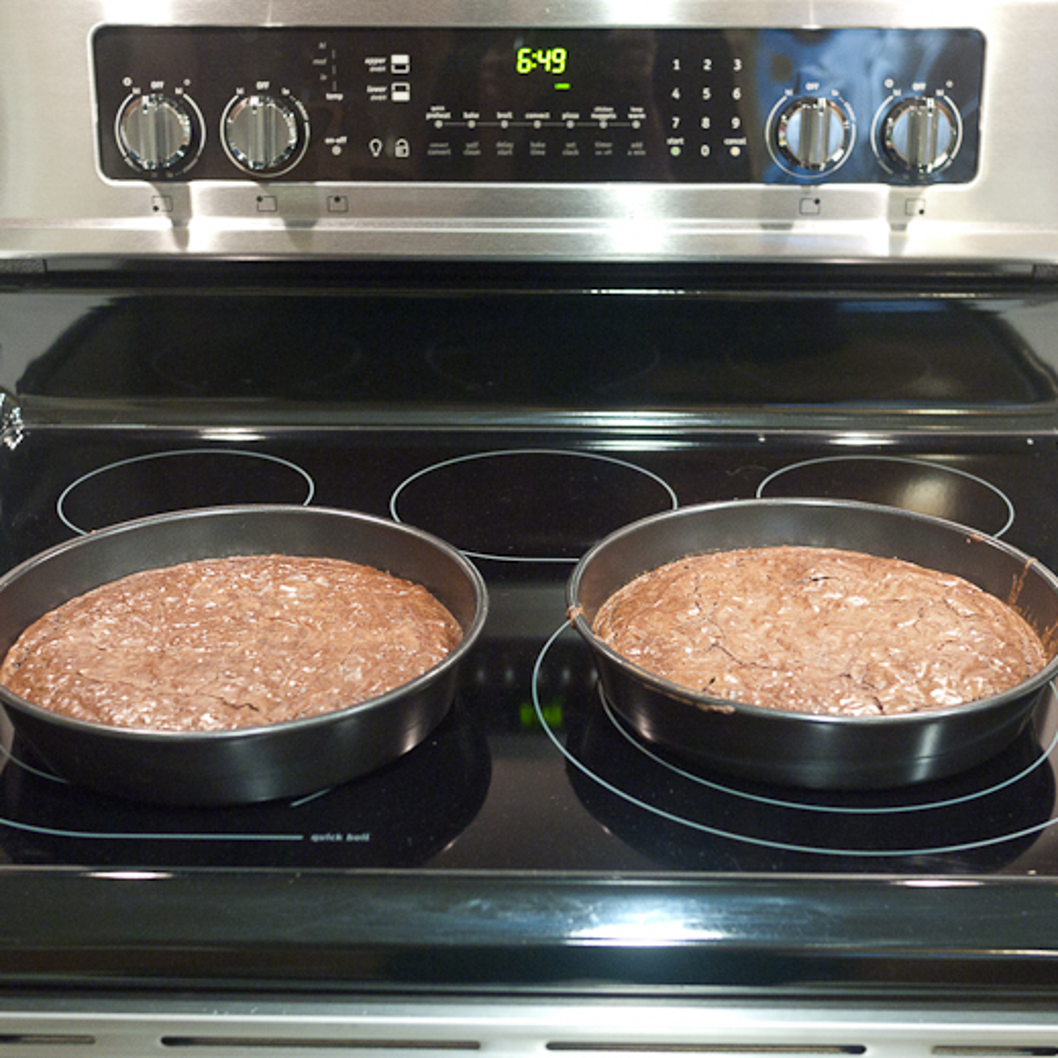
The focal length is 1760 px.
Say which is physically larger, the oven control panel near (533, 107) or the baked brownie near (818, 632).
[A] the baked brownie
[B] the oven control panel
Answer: B
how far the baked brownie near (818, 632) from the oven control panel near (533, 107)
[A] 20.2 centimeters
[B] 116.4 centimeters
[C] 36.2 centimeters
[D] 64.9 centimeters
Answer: C
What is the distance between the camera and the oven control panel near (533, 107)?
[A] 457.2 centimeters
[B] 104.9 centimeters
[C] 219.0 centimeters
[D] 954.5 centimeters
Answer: B
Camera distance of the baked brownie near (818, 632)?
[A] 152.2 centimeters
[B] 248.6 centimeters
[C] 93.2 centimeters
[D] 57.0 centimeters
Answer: C
